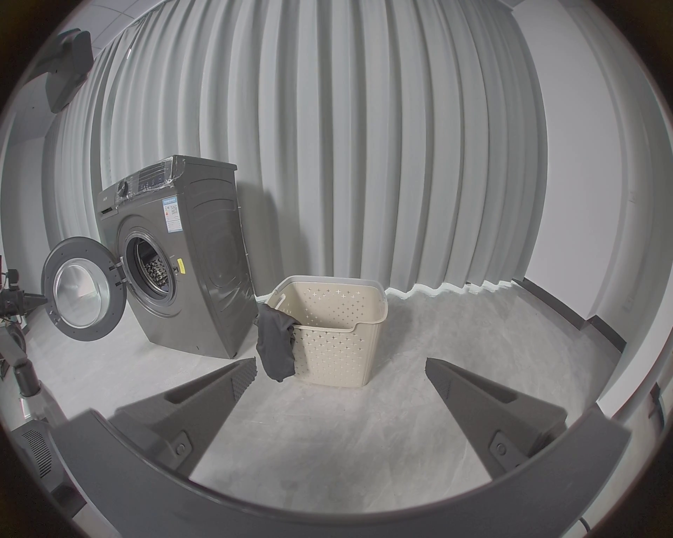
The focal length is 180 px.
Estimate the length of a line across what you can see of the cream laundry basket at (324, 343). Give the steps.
Actual span ≈ 43.0 cm
Opposite edges: (322, 385), (328, 277)
Apparent span = √((328 − 322)² + (385 − 277)²) = 108 px
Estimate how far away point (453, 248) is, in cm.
117.4
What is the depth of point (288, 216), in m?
1.04
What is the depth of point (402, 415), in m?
0.52
